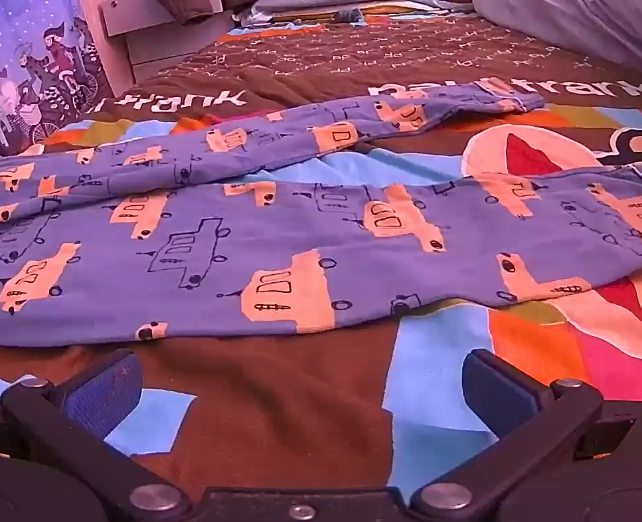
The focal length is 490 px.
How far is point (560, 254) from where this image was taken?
0.819ft

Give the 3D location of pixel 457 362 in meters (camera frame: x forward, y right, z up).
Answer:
(0.187, 0.053, -0.040)

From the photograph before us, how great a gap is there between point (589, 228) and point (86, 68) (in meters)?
1.262

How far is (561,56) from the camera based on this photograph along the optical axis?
69.7 centimetres

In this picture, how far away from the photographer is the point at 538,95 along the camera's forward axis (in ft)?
1.644

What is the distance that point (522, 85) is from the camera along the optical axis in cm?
57.2

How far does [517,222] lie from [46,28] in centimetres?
118.5

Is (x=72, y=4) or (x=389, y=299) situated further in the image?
(x=72, y=4)

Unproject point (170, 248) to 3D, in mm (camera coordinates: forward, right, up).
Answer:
(304, -95, 7)

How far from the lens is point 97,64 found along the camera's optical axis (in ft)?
4.070

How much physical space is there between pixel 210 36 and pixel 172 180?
1.220 m

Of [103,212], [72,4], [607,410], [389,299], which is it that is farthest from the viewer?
[72,4]

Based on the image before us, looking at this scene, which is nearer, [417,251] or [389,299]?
[389,299]

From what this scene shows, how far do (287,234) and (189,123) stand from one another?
34.0cm

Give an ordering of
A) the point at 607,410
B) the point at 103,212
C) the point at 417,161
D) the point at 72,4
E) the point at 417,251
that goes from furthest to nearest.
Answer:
the point at 72,4
the point at 417,161
the point at 103,212
the point at 417,251
the point at 607,410

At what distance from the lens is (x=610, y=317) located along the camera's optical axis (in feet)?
0.644

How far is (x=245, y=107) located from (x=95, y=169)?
0.797 feet

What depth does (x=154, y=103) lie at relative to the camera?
25.94 inches

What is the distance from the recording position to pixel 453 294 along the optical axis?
0.218 m

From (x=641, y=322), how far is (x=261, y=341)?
0.556ft

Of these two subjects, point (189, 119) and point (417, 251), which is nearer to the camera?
point (417, 251)

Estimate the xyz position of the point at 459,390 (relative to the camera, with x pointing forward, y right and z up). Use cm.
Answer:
(17.4, 5.1, -4.8)

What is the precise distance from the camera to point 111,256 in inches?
11.60
